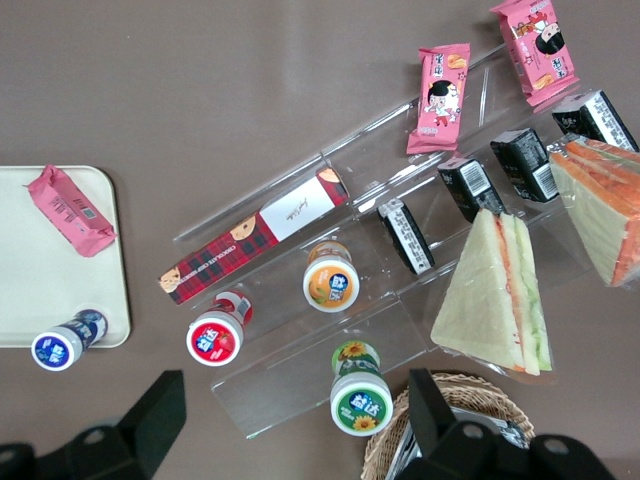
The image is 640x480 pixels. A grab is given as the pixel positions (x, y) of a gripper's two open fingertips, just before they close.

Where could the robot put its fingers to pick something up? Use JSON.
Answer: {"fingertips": [[49, 319], [87, 361]]}

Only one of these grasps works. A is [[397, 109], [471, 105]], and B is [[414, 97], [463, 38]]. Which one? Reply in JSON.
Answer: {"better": "A", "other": "finger_hits_object"}

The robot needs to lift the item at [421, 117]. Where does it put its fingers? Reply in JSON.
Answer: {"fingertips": [[405, 102], [464, 104]]}

